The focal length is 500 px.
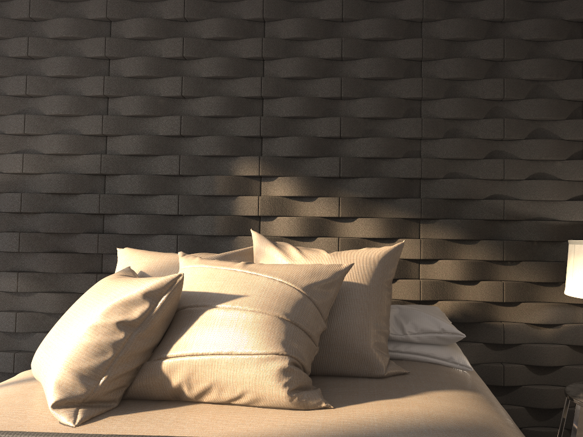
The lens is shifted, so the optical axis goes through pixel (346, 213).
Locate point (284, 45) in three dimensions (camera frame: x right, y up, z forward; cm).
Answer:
(-31, 85, 253)

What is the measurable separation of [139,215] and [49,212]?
476 mm

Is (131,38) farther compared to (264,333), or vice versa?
(131,38)

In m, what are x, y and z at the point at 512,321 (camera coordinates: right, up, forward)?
(0.81, -0.52, 2.44)

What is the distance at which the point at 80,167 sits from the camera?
2.53m

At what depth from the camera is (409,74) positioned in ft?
8.23

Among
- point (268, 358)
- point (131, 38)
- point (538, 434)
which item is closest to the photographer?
point (268, 358)

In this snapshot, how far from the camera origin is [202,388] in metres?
1.40

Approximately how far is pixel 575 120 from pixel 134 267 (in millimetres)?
2108

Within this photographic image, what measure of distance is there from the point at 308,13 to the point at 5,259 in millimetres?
1971

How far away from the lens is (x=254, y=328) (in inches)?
56.4

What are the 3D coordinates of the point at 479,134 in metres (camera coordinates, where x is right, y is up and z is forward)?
(0.66, 0.39, 2.47)

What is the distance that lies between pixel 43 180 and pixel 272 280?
5.47 ft

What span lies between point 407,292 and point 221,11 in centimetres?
170

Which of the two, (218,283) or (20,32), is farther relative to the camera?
(20,32)

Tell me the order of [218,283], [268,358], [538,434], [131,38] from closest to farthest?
[268,358]
[218,283]
[538,434]
[131,38]

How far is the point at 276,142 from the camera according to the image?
2.51m

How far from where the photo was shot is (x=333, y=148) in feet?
8.23

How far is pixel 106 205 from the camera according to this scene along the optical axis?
250 centimetres

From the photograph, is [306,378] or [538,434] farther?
[538,434]

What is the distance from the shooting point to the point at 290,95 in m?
2.52

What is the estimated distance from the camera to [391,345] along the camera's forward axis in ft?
6.52

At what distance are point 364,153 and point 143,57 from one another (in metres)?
1.21
